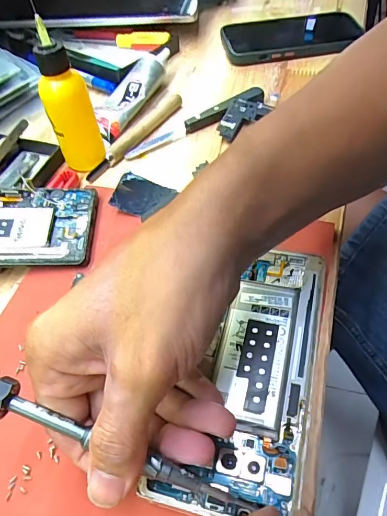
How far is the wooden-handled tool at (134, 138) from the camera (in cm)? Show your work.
Edges: (86, 180), (180, 96)
Physical size parallel to the image plane ≈ 11.1 cm
Apparent size = sqrt((180 - 86)^2 + (180 - 96)^2) = 126 px
Focal length ≈ 400 px
Distance = focal length * physical size / apparent size = 400 * 11.1 / 126 = 35.2 cm
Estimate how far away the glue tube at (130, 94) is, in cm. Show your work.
Edges: (163, 63), (100, 131)
Physical size parallel to the image plane ≈ 8.7 cm
Apparent size = sqrt((163 - 100)^2 + (131 - 63)^2) = 93 px
Distance = focal length * physical size / apparent size = 400 * 8.7 / 93 = 37.4 cm
